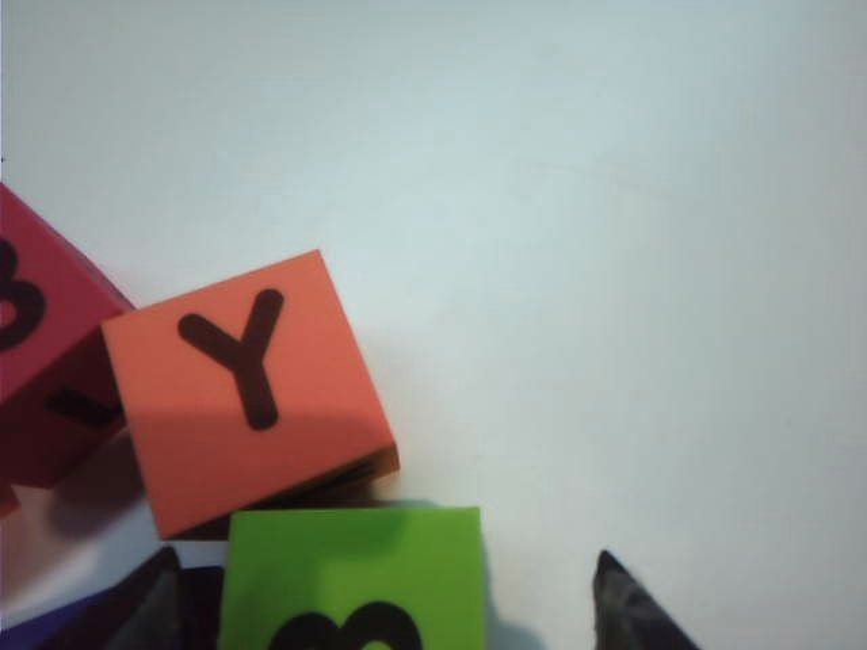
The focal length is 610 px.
The lime green block at x=384, y=578, when compared with the orange block at x=251, y=402 in the photo, sits on the right.
In this shot, the vertical image direction of the lime green block at x=384, y=578 with respect to the orange block at x=251, y=402 is down.
